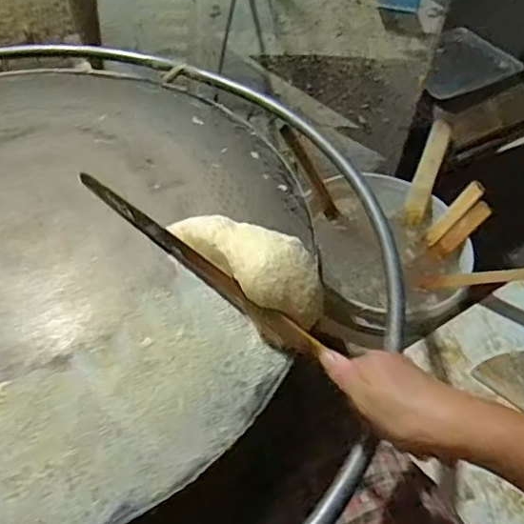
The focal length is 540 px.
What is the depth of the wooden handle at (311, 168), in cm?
90.6
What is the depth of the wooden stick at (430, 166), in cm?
91.4
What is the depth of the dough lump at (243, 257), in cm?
52.6
